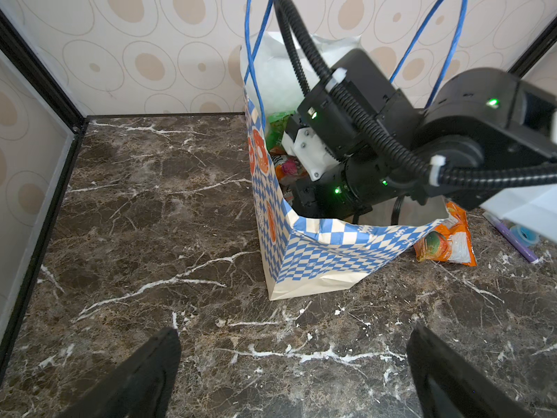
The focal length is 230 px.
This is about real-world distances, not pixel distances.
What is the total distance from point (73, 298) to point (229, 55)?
21.10 inches

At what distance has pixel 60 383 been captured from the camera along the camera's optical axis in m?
0.352

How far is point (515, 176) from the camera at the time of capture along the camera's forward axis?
0.402 feet

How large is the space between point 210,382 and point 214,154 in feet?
1.376

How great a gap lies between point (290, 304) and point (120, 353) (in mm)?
268

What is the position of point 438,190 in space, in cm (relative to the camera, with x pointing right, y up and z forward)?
(11.1, 1.2, 15.4)

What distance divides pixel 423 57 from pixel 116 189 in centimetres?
79.7

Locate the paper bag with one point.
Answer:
[323, 249]

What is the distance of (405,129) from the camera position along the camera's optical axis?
184 millimetres

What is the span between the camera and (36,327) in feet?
1.258

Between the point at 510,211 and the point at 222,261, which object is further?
the point at 222,261

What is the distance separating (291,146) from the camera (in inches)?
12.65

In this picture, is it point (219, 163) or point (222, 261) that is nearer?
point (222, 261)

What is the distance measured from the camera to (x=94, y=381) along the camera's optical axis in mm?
354

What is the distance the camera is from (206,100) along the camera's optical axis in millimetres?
625

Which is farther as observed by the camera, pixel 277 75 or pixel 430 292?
pixel 430 292

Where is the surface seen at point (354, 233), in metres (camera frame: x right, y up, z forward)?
(0.070, -0.021, 0.210)

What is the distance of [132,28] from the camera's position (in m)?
0.480
